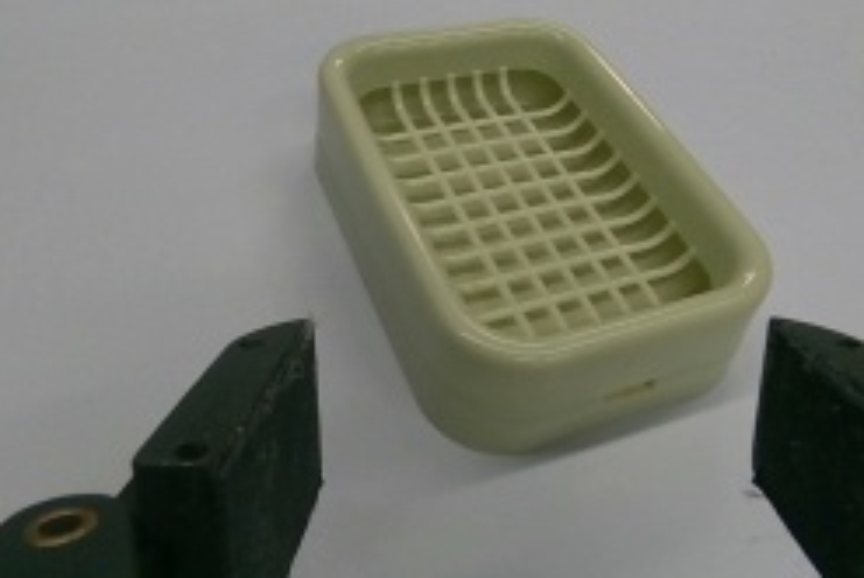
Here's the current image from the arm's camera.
> depth of the soap dish
Roughly 197 mm.
> the soap dish how wide
About 90 mm.
